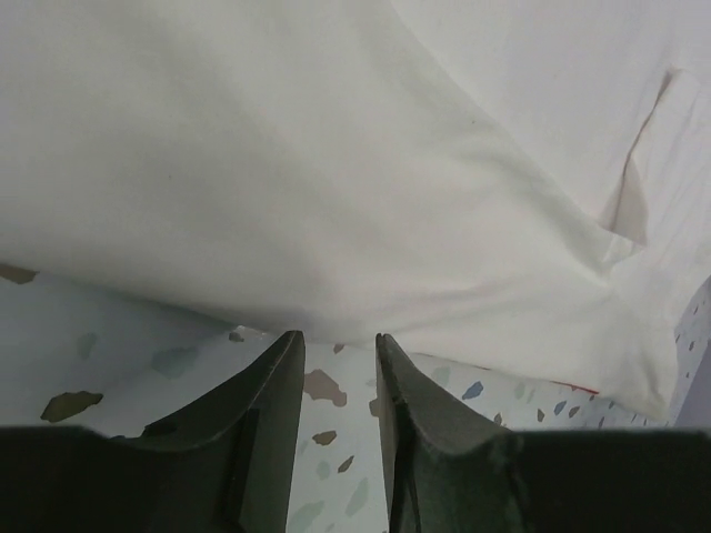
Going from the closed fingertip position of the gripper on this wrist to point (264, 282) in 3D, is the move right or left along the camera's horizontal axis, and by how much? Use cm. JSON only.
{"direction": "left", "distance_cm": 2.7}

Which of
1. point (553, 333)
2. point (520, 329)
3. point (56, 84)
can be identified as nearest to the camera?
point (56, 84)

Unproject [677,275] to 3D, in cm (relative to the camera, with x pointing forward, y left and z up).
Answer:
(44.4, -32.6, -0.6)

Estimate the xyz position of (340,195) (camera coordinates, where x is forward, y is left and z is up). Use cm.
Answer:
(16.7, 0.9, 2.9)

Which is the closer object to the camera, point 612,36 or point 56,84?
point 56,84

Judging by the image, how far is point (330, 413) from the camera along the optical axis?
0.643ft

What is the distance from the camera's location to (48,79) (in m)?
0.106

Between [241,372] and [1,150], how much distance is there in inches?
3.14

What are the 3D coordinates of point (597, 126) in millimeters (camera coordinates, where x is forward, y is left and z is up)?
(267, -146, 90)

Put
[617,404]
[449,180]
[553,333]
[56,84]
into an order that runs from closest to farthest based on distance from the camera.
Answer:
[56,84]
[449,180]
[553,333]
[617,404]

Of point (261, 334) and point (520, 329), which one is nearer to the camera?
point (261, 334)

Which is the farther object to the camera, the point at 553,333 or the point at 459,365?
the point at 553,333

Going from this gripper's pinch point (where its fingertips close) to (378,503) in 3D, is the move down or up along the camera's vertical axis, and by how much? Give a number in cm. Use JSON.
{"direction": "down", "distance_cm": 10.4}

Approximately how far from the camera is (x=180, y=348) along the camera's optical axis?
145 millimetres

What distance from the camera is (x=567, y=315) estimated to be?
11.91 inches

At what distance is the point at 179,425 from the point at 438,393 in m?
0.051

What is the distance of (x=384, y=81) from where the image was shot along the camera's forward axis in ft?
0.539

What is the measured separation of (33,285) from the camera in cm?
11.6

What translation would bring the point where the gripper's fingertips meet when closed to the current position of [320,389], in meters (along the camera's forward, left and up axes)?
(0.040, 0.010, -0.027)

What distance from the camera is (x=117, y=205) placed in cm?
12.2

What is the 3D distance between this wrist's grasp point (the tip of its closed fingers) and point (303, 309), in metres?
0.029

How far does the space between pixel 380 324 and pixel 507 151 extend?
10.3 cm

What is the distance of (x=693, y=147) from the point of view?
374 millimetres

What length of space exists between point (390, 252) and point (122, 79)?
0.116 metres

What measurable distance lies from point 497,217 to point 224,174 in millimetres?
143

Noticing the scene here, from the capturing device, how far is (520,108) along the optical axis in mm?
218

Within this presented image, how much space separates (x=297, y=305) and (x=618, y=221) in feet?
0.889
